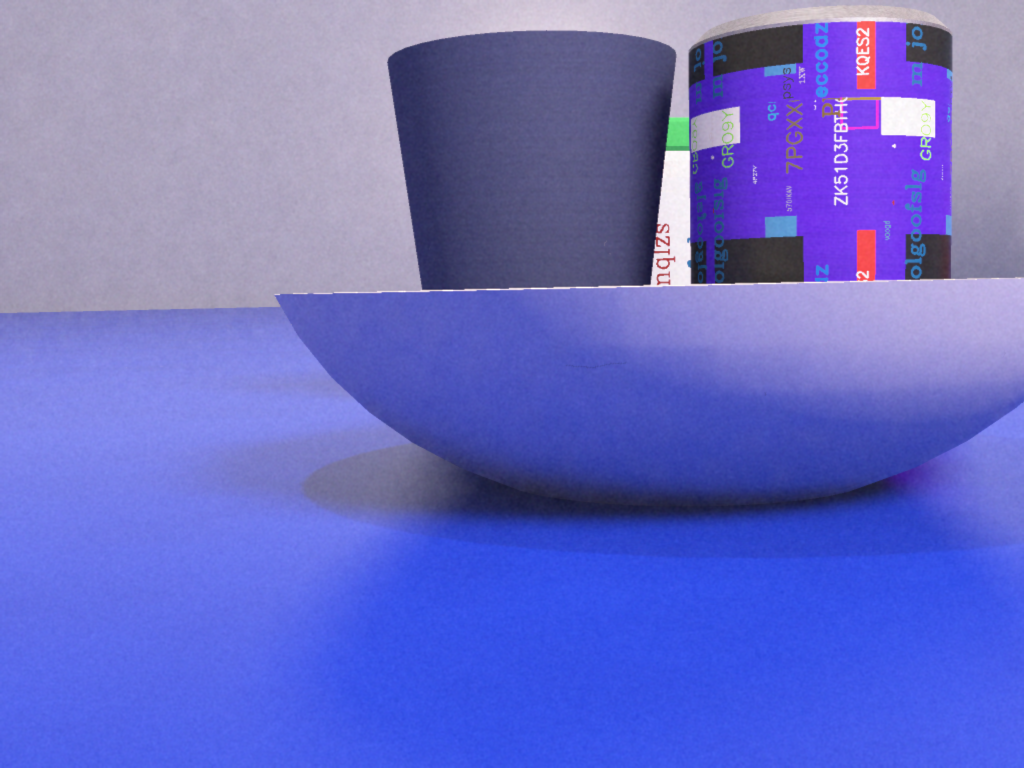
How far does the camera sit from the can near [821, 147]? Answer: 318 mm
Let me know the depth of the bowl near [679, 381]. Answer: 171 mm
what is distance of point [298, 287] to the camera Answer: 3309 mm
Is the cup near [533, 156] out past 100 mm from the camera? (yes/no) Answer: Yes
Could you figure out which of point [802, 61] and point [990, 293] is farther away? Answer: Point [802, 61]
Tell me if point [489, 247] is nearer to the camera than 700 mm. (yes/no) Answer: Yes
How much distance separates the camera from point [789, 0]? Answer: 3331 mm
